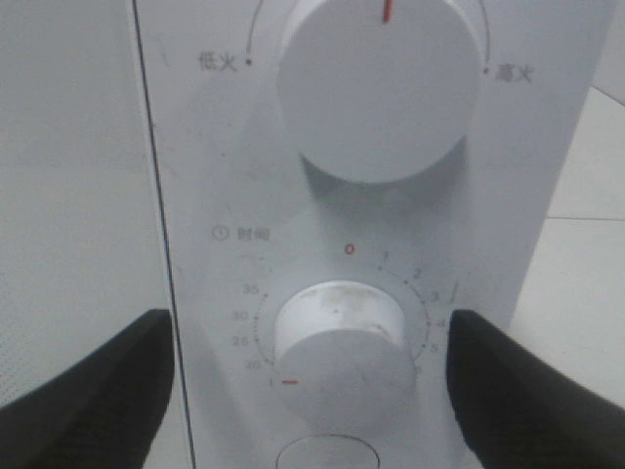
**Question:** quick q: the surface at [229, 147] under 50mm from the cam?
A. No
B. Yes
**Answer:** A

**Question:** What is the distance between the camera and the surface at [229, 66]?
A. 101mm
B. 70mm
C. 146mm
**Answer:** A

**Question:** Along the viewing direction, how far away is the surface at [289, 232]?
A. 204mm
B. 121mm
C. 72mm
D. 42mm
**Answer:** B

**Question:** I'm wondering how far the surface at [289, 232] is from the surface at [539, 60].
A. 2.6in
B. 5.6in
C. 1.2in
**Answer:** A

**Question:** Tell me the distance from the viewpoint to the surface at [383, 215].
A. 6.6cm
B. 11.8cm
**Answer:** B

